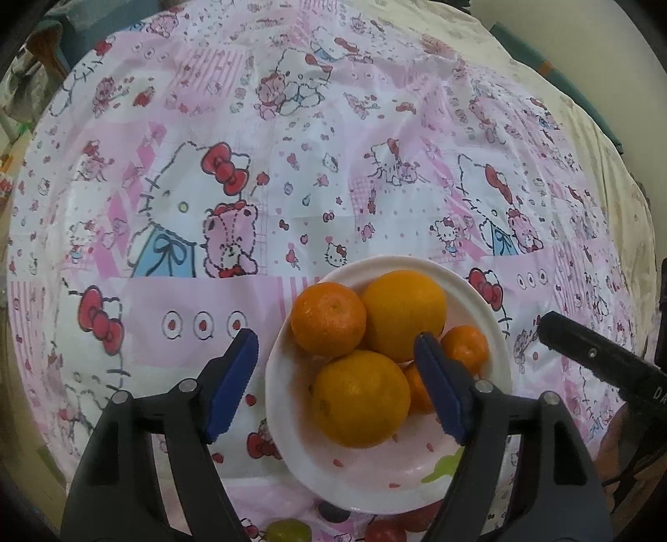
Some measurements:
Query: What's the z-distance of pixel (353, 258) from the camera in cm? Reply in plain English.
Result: Estimated at 19.7 centimeters.
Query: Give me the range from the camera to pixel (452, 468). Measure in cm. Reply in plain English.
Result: Approximately 13.9 centimeters.
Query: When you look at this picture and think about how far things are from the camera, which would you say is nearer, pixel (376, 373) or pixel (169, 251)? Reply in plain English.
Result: Pretty sure it's pixel (376, 373).
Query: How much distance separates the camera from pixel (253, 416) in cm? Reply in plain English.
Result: I'd estimate 14.0 centimeters.
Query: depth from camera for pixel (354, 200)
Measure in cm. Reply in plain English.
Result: Its depth is about 20.9 centimeters.
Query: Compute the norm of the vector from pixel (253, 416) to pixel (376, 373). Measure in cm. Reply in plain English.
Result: Around 8.6 centimeters, point to point.
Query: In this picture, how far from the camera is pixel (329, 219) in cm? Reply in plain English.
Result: Maybe 19.7 centimeters.
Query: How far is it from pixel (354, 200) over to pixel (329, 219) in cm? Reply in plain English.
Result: Estimated: 3.0 centimeters.
